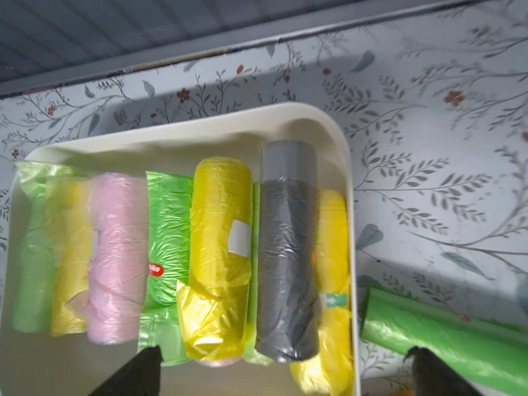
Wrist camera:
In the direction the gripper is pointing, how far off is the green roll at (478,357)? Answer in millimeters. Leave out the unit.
61
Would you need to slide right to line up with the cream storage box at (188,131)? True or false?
false
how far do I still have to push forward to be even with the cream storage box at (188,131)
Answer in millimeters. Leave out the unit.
178
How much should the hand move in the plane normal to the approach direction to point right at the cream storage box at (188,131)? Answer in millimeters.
93 left, then 50 up
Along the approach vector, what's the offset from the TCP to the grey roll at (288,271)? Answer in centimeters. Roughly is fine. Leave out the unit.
8
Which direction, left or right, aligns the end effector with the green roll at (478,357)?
right
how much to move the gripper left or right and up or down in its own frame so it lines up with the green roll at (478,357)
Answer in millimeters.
137 right, then 78 down
